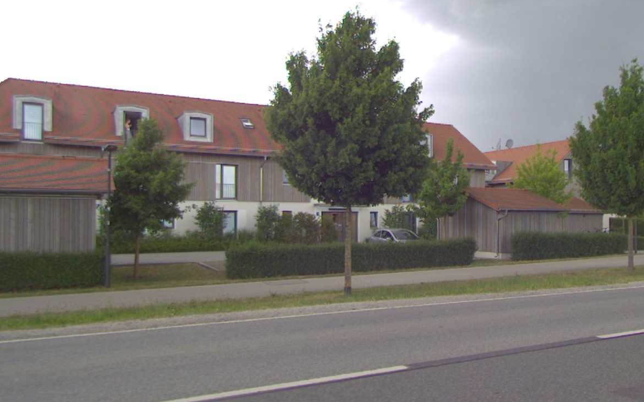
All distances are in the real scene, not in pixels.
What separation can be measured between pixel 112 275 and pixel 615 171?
18.0m

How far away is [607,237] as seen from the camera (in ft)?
89.9

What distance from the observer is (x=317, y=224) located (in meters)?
35.0

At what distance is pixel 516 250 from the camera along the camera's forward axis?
24.8m

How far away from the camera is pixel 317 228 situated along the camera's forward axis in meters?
34.9

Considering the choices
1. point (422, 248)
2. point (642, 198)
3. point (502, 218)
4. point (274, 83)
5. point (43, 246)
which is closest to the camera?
point (274, 83)

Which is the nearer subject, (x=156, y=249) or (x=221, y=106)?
(x=156, y=249)

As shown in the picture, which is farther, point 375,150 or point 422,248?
point 422,248

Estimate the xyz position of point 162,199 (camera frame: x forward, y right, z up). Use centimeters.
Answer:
(2115, -600, 4)

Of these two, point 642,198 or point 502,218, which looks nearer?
point 642,198

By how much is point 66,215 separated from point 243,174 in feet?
59.9

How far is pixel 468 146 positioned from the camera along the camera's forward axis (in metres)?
45.4

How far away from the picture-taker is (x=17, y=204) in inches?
679

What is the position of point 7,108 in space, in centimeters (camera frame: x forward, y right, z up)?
(3180, -1737, 497)

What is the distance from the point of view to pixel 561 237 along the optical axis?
1012 inches

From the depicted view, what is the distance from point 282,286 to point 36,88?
1022 inches

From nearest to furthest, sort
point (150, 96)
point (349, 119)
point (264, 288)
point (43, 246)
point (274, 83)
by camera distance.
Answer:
point (349, 119) < point (274, 83) < point (264, 288) < point (43, 246) < point (150, 96)

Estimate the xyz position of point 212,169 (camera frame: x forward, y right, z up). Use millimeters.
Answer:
(34791, -6821, 1887)

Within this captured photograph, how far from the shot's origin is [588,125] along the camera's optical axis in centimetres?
2056

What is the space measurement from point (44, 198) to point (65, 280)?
2.57 metres

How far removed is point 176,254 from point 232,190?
30.5 ft

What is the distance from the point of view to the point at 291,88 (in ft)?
45.7

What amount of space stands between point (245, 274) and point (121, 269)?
642 cm
